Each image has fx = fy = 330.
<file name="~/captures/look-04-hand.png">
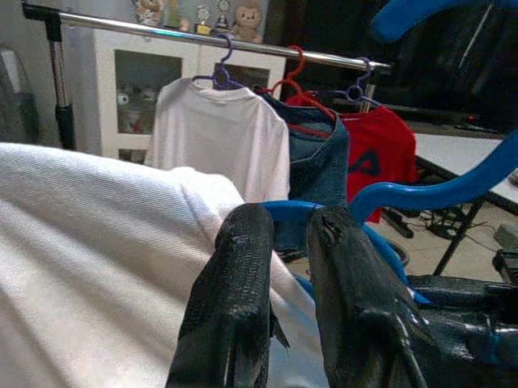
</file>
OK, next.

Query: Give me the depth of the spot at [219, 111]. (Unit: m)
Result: around 0.723 m
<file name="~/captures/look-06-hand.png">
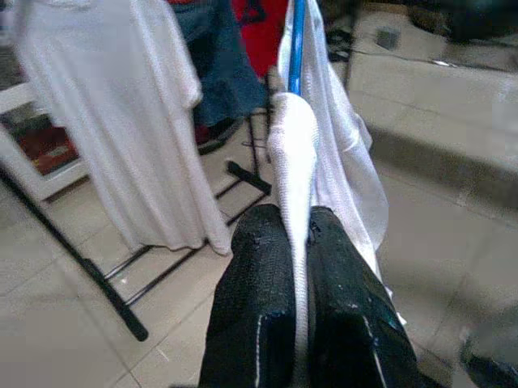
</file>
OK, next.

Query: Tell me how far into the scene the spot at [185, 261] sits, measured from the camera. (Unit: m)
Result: around 1.092 m
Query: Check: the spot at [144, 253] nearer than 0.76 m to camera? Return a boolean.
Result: false
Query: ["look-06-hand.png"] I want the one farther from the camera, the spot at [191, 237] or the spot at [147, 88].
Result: the spot at [191, 237]
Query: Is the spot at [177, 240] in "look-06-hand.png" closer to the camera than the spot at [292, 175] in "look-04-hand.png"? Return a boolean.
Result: false
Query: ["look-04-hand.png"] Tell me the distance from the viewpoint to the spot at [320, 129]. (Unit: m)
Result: around 0.771 m
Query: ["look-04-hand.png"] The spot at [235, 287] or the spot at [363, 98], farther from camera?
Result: the spot at [363, 98]
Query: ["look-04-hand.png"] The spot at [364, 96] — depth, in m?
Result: around 0.838 m
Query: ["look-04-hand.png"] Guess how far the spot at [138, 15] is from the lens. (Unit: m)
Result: around 1.325 m
